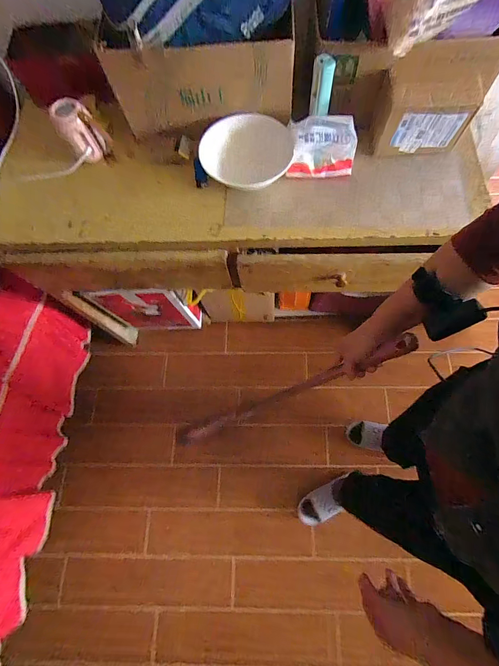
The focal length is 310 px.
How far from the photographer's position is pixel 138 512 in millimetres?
1144

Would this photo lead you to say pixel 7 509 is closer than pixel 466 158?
No

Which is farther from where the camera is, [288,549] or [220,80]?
[288,549]

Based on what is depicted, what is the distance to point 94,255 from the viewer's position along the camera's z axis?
71.1 centimetres

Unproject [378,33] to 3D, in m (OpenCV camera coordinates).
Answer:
(0.272, -0.629, 0.647)

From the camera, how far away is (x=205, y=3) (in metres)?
0.551

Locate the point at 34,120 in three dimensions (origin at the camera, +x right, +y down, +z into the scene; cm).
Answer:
(-55.2, -54.7, 84.4)

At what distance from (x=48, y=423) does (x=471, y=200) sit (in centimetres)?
132.0

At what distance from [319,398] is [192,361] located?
0.567 m

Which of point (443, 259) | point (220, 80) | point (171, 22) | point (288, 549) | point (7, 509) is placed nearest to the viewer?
point (443, 259)

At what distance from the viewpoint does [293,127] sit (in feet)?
2.172

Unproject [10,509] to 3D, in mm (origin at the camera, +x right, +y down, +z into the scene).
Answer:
(-654, 488, 889)

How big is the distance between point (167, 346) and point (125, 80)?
945 millimetres

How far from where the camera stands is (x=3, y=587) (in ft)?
2.750

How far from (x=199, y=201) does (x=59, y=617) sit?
54.84 inches

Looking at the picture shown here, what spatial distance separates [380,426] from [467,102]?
3.311 ft

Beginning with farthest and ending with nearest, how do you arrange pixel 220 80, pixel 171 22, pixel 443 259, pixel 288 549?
pixel 288 549
pixel 220 80
pixel 171 22
pixel 443 259

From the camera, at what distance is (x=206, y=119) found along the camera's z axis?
700 mm

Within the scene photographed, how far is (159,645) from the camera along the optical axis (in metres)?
1.038

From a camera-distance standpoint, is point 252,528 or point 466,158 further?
point 252,528

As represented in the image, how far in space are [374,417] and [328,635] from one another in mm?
757

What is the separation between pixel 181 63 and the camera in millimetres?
605

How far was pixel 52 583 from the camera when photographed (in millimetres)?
1085
